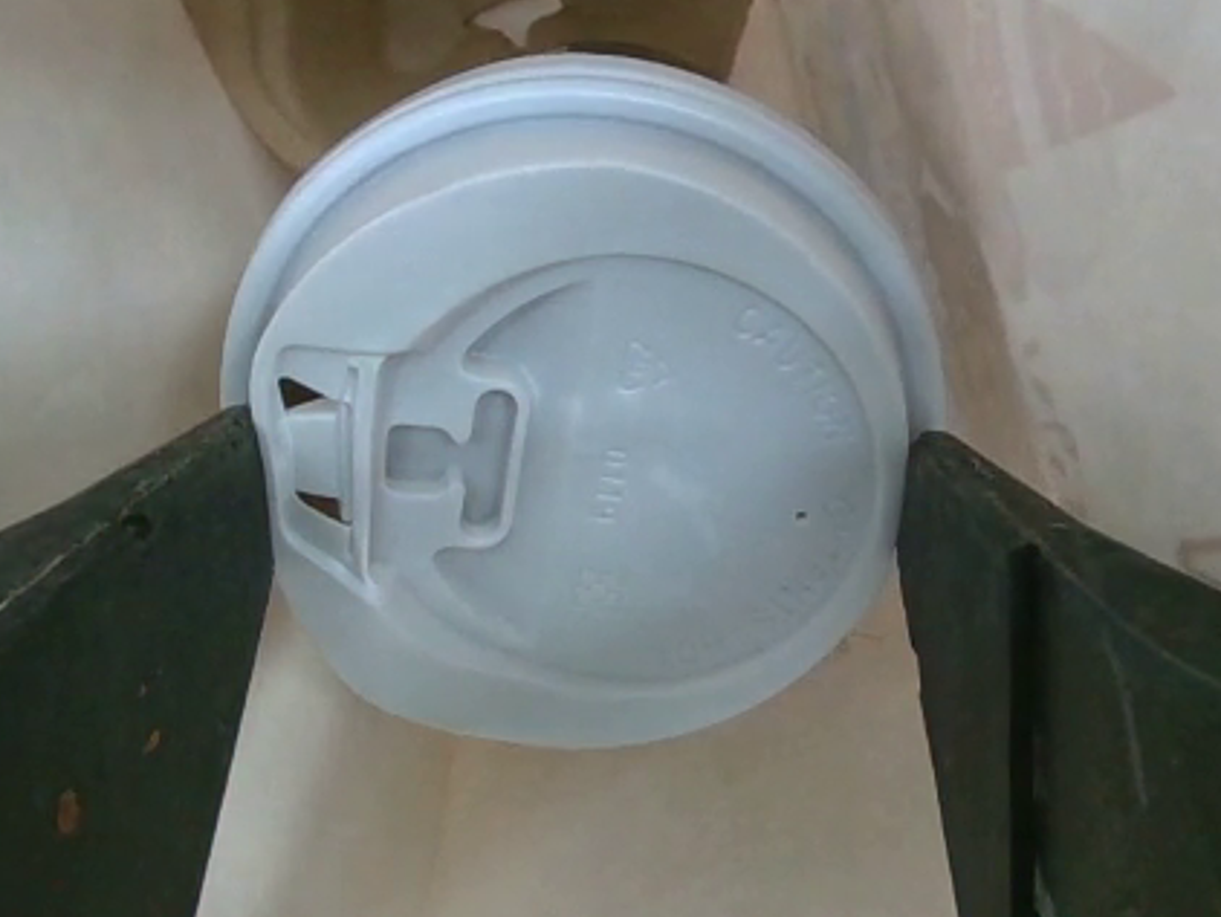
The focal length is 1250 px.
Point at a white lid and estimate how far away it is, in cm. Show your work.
Pixel: (583, 374)
Endpoints: (492, 70), (688, 730)
Size in the image = √((688 - 492)² + (730 - 70)²) = 688 px
True size ≈ 8.2 cm
Depth = focal length × true size / size in the image = 1250 × 8.2 / 688 = 14.9 cm
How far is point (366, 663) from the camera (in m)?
0.149
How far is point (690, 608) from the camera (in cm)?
14.6
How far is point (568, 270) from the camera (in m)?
0.131
